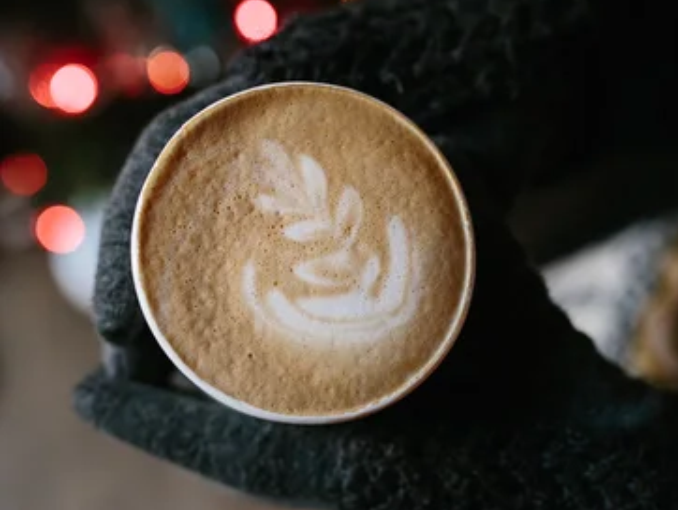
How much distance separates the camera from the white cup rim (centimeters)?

About 38.5cm

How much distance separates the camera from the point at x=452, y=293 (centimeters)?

About 38.8cm

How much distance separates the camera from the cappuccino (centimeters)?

About 39.1cm

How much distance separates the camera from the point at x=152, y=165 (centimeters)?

About 39.0cm

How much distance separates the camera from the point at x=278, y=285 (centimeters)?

About 39.1cm

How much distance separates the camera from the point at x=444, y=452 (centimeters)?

About 39.6cm

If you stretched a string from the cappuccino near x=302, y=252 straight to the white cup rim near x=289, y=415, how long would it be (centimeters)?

About 4.3cm

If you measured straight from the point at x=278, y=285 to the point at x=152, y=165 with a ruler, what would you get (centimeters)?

About 4.5cm

